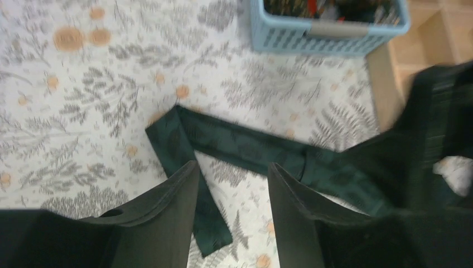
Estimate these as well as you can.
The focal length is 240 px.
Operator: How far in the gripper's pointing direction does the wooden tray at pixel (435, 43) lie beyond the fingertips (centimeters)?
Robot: 29.1 cm.
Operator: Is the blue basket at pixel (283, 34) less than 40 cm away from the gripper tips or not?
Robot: Yes.
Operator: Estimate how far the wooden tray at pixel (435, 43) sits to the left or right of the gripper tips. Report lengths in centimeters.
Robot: 33.1 cm right.
